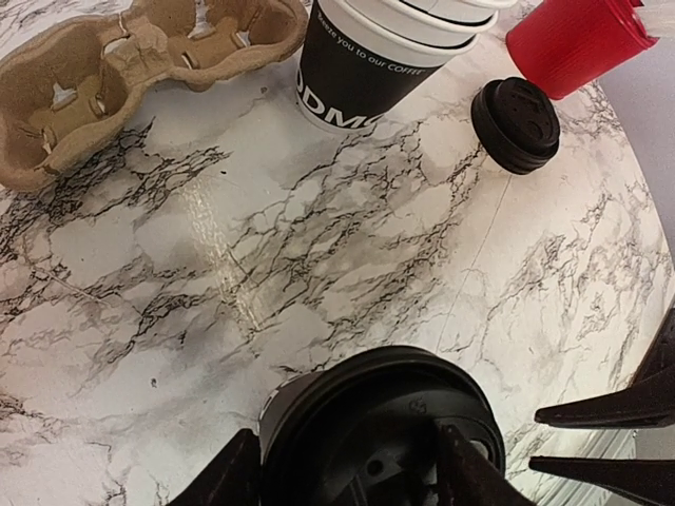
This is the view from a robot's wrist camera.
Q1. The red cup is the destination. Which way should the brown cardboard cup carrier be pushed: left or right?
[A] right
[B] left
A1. A

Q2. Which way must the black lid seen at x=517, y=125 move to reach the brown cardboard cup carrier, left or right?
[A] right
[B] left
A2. B

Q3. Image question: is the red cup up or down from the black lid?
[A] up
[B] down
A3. A

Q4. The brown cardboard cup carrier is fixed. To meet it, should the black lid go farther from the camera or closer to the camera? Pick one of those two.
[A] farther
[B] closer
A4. B

